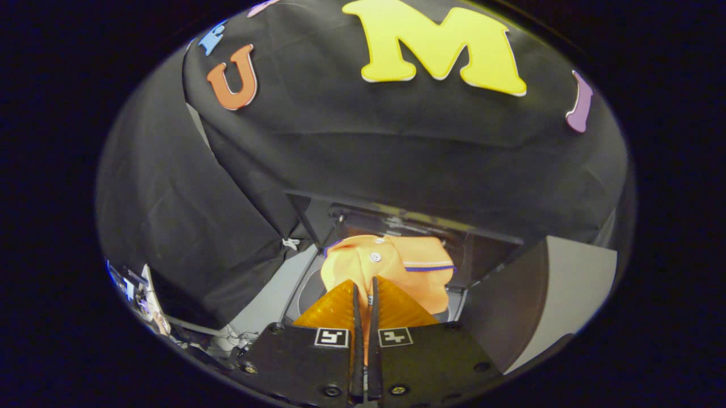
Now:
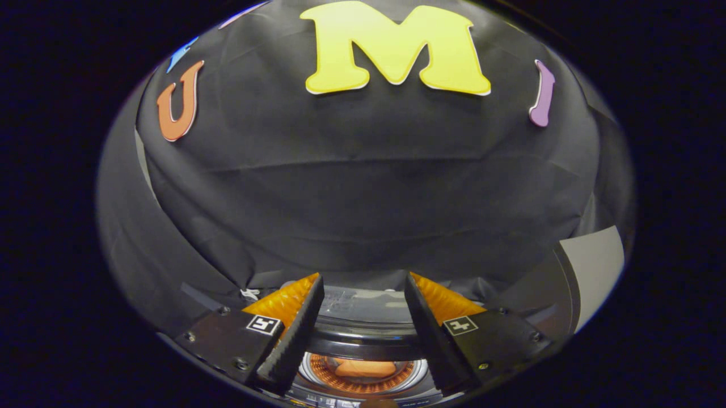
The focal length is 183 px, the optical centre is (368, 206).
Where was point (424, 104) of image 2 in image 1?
[464, 97]
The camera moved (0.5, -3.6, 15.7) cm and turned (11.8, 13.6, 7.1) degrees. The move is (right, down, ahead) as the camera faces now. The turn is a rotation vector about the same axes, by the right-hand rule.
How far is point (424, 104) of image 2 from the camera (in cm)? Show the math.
Same point in image 1: (464, 97)
Lens distortion: too large to triangulate
Estimated depth: about 23.9 cm
